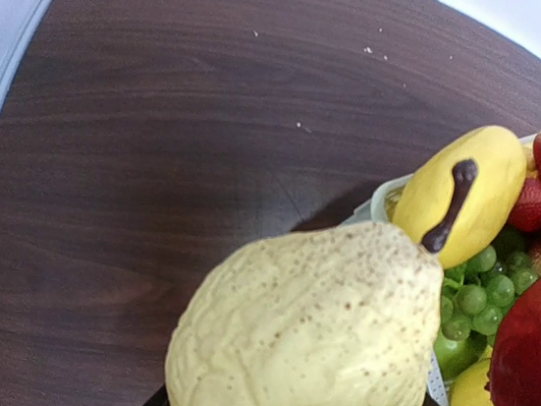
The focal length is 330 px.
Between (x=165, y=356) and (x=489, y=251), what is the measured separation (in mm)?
222

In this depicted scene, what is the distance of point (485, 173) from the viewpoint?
139 millimetres

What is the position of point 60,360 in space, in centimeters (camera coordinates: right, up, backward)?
(-15.3, -10.9, -18.6)

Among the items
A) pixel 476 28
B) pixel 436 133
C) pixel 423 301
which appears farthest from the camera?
pixel 476 28

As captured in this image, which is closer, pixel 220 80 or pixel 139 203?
pixel 139 203

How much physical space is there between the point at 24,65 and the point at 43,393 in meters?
0.29

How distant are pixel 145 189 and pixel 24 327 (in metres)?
0.14

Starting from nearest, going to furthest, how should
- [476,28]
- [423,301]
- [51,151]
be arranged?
[423,301] < [51,151] < [476,28]

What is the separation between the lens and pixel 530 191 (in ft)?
0.53

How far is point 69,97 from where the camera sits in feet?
0.79

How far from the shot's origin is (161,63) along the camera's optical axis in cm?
26.9

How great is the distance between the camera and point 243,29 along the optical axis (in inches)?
11.81

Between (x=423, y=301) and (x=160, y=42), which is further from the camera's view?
(x=160, y=42)

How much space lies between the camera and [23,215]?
8.18 inches

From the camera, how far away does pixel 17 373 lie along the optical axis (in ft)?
0.57

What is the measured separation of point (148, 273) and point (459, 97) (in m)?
0.39

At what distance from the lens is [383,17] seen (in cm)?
35.8

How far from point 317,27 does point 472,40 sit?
0.908ft

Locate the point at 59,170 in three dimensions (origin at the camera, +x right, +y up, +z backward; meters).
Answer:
(-0.166, 0.028, -0.224)

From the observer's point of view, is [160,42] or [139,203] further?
[160,42]

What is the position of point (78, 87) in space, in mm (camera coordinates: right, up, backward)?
(-169, 103, -246)

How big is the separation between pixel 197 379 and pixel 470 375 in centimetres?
18.2

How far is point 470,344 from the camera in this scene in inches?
6.62
